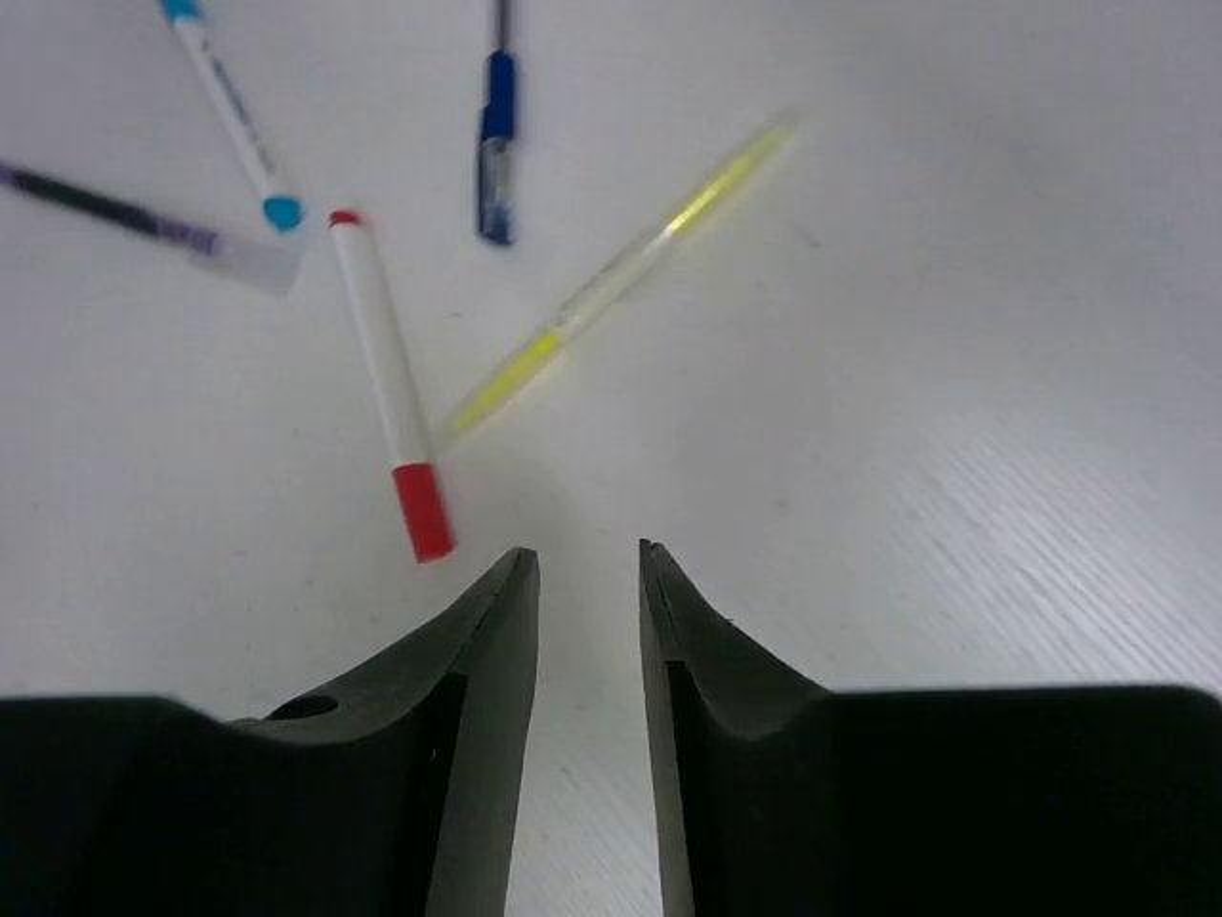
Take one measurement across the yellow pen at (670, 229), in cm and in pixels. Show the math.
True size ≈ 14.8 cm
Opposite edges: (446, 432), (793, 119)
Size in the image = √((793 - 446)² + (432 - 119)²) = 467 px
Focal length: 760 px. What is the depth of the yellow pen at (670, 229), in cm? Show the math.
Depth = focal length × true size / size in the image = 760 × 14.8 / 467 = 24.1 cm
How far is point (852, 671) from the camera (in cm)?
21.3
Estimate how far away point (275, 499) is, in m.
0.257
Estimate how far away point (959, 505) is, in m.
0.212
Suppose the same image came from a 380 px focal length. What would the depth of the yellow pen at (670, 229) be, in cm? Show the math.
Depth = focal length × true size / size in the image = 380 × 14.8 / 467 = 12.0 cm
